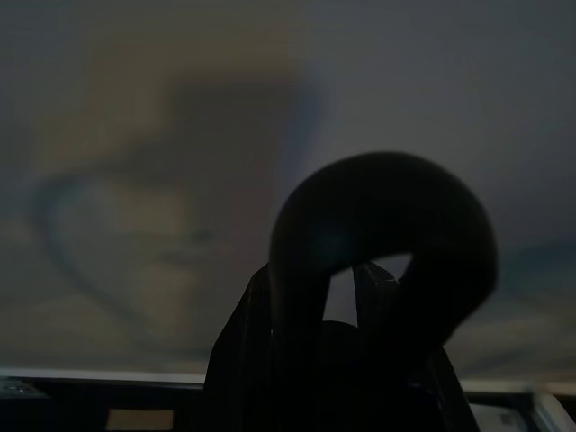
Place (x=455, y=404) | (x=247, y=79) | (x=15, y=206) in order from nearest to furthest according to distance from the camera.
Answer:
(x=455, y=404), (x=247, y=79), (x=15, y=206)

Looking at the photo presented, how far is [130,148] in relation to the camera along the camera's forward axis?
152 mm

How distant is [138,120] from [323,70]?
72mm

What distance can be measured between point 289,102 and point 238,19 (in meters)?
0.03

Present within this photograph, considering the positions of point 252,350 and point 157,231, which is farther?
point 157,231

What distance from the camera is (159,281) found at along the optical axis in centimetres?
23.6

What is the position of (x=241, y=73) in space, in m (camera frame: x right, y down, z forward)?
(-0.017, -0.049, 0.128)

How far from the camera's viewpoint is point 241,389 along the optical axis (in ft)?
0.21

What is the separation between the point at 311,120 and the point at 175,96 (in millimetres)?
51

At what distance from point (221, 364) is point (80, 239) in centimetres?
17.0

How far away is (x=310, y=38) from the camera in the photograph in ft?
0.38

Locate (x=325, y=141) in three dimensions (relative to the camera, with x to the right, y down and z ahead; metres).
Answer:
(0.013, -0.029, 0.147)

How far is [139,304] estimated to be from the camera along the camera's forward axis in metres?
0.26

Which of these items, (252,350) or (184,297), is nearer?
(252,350)

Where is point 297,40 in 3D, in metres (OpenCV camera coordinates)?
(0.002, -0.056, 0.117)

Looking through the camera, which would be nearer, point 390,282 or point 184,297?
point 390,282

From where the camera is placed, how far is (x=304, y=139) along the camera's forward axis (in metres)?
0.15

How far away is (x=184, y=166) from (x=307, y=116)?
0.06 meters

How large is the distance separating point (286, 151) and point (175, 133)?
45 millimetres

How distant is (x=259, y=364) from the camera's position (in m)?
0.07

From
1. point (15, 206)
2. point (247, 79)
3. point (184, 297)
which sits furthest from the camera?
point (184, 297)

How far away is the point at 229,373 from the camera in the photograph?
0.07 meters

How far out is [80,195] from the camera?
0.574ft
